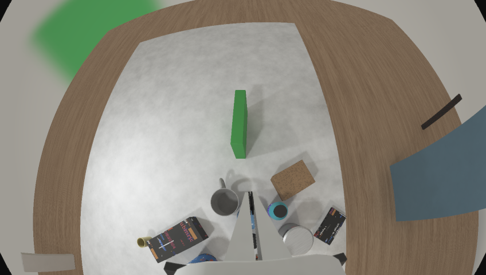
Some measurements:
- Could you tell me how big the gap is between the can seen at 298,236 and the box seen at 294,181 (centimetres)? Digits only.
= 6.7
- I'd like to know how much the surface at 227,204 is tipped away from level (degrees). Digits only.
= 0
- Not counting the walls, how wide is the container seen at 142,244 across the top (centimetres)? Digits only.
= 3.0
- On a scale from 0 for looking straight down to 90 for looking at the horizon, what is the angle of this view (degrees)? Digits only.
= 24
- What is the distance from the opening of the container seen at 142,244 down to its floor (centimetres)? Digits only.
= 4.6
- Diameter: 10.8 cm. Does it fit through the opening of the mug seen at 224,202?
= No
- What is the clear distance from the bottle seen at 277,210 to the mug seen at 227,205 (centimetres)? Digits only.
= 7.7
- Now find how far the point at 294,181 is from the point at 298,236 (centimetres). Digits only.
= 14.8
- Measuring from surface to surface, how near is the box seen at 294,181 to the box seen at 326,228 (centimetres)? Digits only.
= 10.2
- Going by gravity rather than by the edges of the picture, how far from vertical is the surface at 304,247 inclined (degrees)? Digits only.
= 90
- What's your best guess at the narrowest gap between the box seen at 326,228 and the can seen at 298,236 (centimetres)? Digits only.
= 3.6
